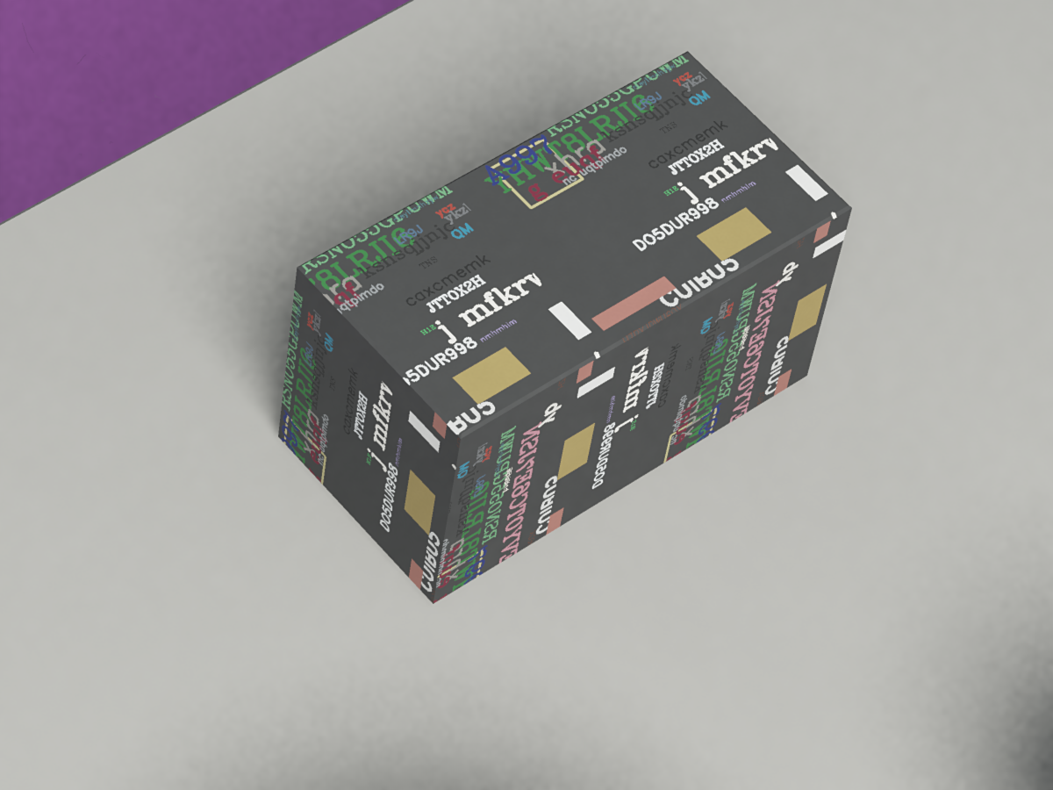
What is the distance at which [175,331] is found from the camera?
1.118 metres

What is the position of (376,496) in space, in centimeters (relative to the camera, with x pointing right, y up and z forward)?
(-3.8, -2.5, 107.0)

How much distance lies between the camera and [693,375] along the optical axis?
1083 millimetres

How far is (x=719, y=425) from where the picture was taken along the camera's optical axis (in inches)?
43.92

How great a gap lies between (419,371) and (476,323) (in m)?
0.021

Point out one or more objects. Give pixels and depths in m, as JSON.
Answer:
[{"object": "box", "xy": [558, 323], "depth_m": 1.043}]

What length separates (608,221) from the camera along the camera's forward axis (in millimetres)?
1064

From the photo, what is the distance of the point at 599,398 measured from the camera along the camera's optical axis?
3.462 feet

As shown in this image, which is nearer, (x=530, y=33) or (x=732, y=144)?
(x=732, y=144)

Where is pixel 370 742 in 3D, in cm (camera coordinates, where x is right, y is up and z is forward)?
(-3.8, -8.5, 104.7)

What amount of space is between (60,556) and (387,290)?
0.360 feet

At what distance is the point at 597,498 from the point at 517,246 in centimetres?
7.7

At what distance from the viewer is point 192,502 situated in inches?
42.71

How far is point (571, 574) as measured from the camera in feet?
3.558

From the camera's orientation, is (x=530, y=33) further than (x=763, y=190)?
Yes

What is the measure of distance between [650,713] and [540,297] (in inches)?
4.25

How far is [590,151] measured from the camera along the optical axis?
1078 millimetres
